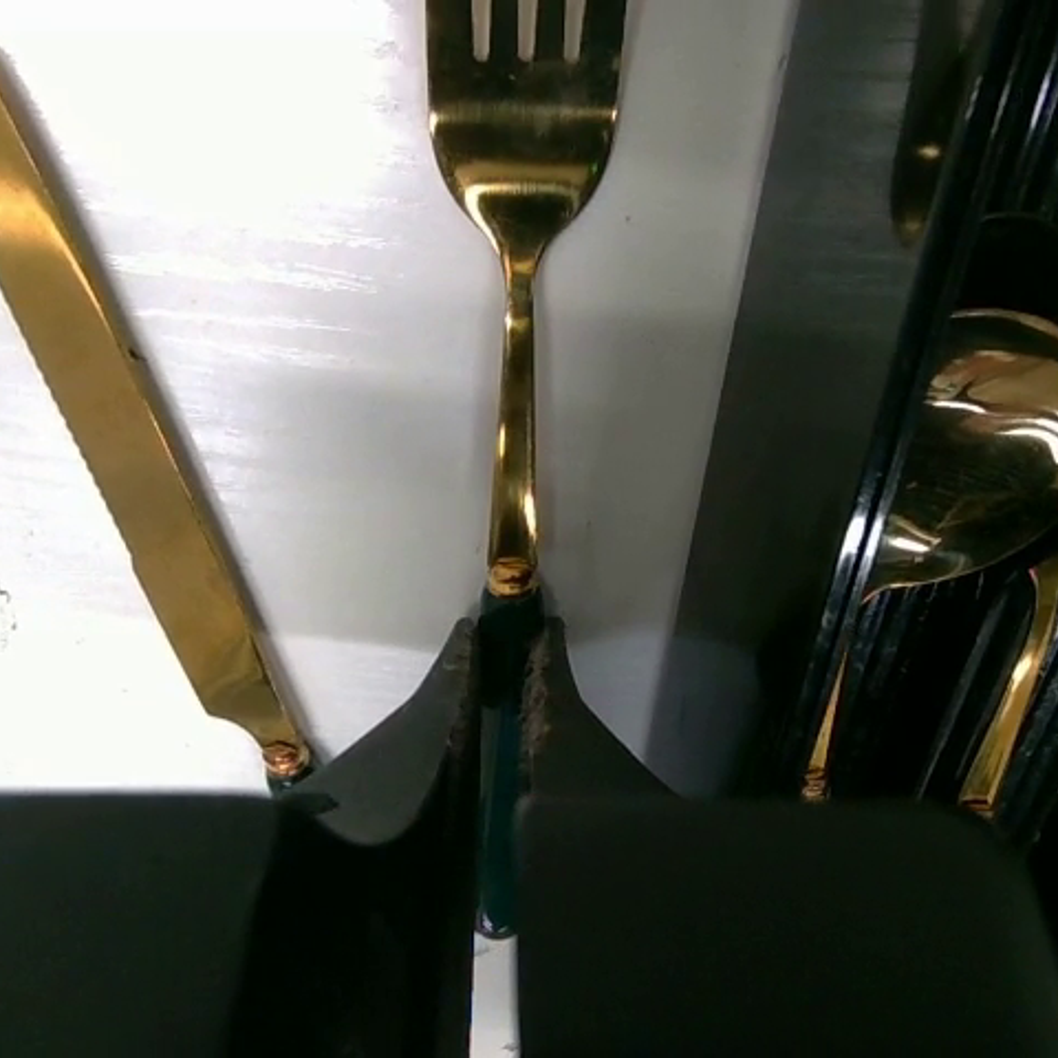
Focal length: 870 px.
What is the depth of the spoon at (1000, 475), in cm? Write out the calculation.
Physical size ≈ 3.3 cm
Edge pixels: (971, 571), (1048, 322)
Size in pixels = √((1048 - 971)² + (571 - 322)²) = 261 px
Distance from the camera = focal length × physical size / size in pixels = 870 × 3.3 / 261 = 11.0 cm
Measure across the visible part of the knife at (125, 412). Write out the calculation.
Physical size ≈ 1.4 cm
Edge pixels: (72, 437), (157, 399)
Size in pixels = √((157 - 72)² + (437 - 399)²) = 93 px
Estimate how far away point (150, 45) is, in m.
0.104
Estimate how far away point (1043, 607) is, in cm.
14.1
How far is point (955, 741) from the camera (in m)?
0.156
